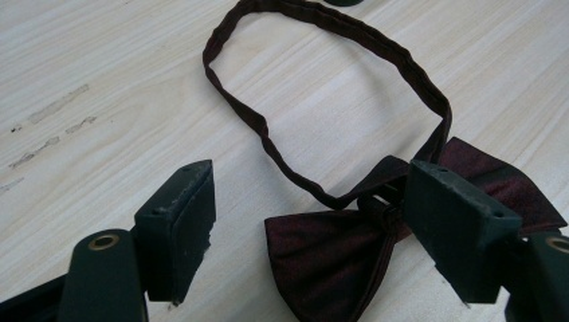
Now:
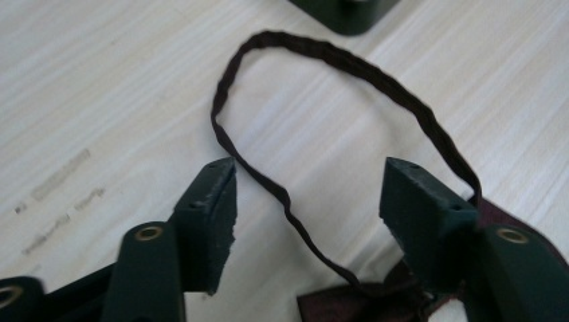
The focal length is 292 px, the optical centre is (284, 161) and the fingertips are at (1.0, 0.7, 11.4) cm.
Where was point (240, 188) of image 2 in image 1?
[223, 124]
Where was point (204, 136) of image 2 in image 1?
[196, 79]
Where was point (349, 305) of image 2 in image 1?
[317, 227]
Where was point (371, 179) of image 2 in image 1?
[351, 122]
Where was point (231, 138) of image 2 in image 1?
[221, 81]
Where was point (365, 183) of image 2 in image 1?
[346, 125]
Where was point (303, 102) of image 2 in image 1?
[292, 56]
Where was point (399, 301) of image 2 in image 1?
[368, 220]
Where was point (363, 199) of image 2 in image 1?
[342, 139]
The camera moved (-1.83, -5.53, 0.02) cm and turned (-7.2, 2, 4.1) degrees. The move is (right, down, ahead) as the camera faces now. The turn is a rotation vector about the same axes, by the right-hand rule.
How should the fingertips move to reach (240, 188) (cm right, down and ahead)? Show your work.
In image 1: (223, 124)
Lens distortion: small
Corrected for the turn = (223, 124) rotated by (7.2, -2, -4.1) degrees = (207, 90)
Shift in y = 90 - 188 = -98 px
Pixels from centre = 90 - 161 = -71 px
Depth = (focal length * move down - pixels from centre * move ahead) / shift = (292 * (-5.53) - (-71) * 0.02) / (-98) = (-1614.76 - (-1.42)) / (-98) = -1613.34 / (-98) = 16.5 cm
Right of the camera = (x - centre x) * depth / focal length = (240 - 284) * 16.5 / 292 = -2.5 cm
Down from the camera = (y - centre y) * depth / focal length = (188 - 161) * 16.5 / 292 = 1.5 cm
From the fingertips = (right, down, depth) - fingertips = (-2.5, 1.5, 16.5) - (1.0, 0.7, 11.4) = (-3.5, 0.8, 5.1) cm
Is that point where the fingertips would close? no
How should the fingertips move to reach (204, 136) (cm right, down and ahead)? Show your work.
In image 1: (196, 79)
Lens distortion: small
Corrected for the turn = (196, 79) rotated by (7.2, -2, -4.1) degrees = (173, 44)
Shift in y = 44 - 136 = -92 px
Pixels from centre = 44 - 161 = -117 px
Depth = (focal length * move down - pixels from centre * move ahead) / shift = (292 * (-5.53) - (-117) * 0.02) / (-92) = (-1614.76 - (-2.34)) / (-92) = -1612.42 / (-92) = 17.5 cm
Right of the camera = (x - centre x) * depth / focal length = (204 - 284) * 17.5 / 292 = -4.8 cm
Down from the camera = (y - centre y) * depth / focal length = (136 - 161) * 17.5 / 292 = -1.5 cm
From the fingertips = (right, down, depth) - fingertips = (-4.8, -1.5, 17.5) - (1.0, 0.7, 11.4) = (-5.8, -2.2, 6.1) cm
Is that point where the fingertips would close? no
